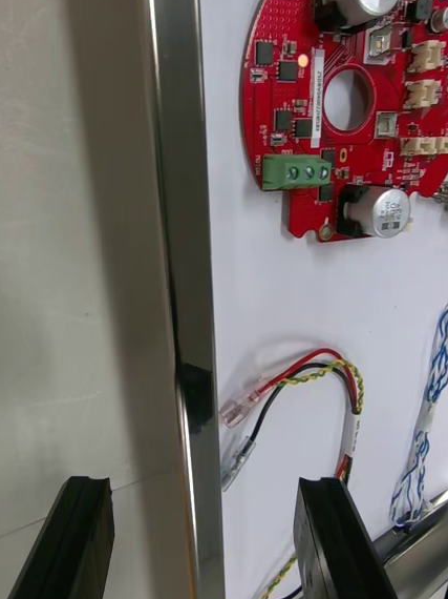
Is the red circuit board at x=331, y=109 or is pixel x=348, y=15 the farther one from the camera? Answer in a sentence. Answer: The red circuit board at x=331, y=109 is farther.
Find the depth of pixel x=342, y=339. In millimetres, please. Answer in a sentence. Answer: Its depth is about 187 millimetres.
Is pixel x=443, y=446 nearer the camera than pixel x=274, y=582, or is it the reverse? Answer in a sentence. Answer: Pixel x=274, y=582 is in front.
Which is closer to where the photo was taken from, pixel x=408, y=367 or pixel x=83, y=370? Answer in a sentence. Answer: Pixel x=83, y=370 is closer to the camera.
How far apart are pixel x=348, y=15 and the red circuit board at x=331, y=109 in real space, point to point? In millimetres, please. Tell me briefly. Answer: Straight line: 30 millimetres.
Quick one: depth of pixel x=134, y=244? In millimetres, please. Answer in a sentence. Answer: That's 118 millimetres.
